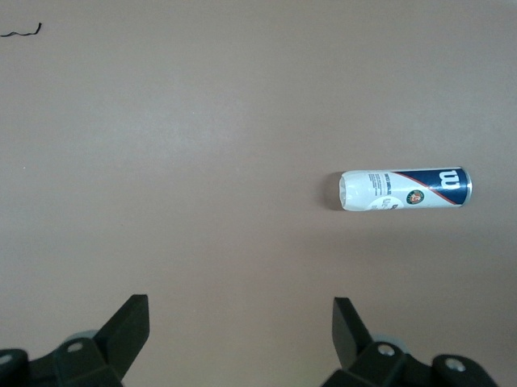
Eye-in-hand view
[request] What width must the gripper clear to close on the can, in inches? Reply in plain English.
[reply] From the image, the width of the can is estimated at 2.7 inches.
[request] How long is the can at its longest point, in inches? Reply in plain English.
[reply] Judging from the image, the can is about 8.8 inches long.
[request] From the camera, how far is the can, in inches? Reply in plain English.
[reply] The camera sees the can at a depth of 21.2 inches.
